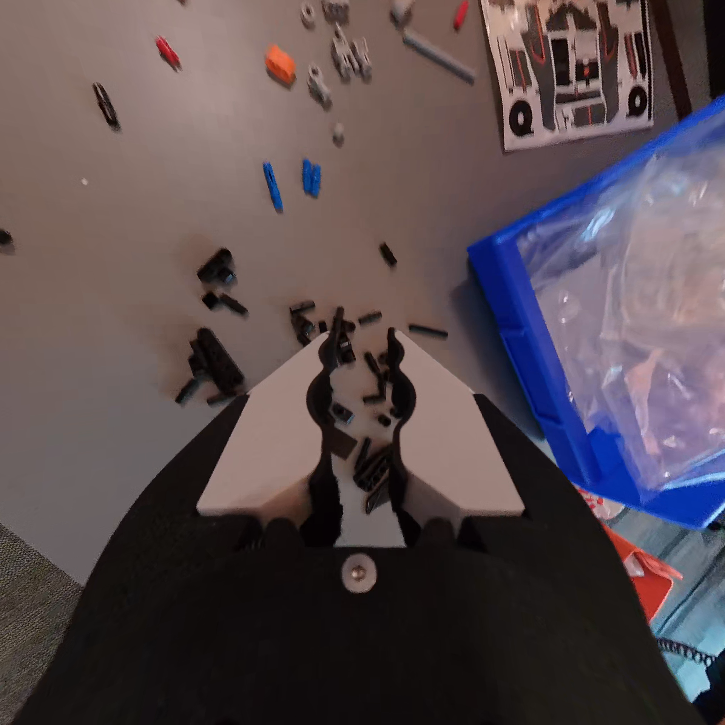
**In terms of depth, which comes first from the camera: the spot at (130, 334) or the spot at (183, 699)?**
the spot at (183, 699)

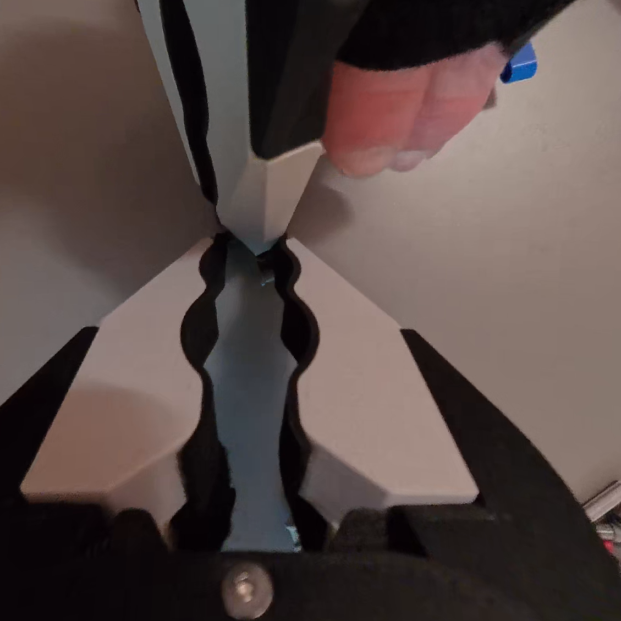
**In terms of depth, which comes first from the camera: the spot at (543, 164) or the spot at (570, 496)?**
the spot at (570, 496)

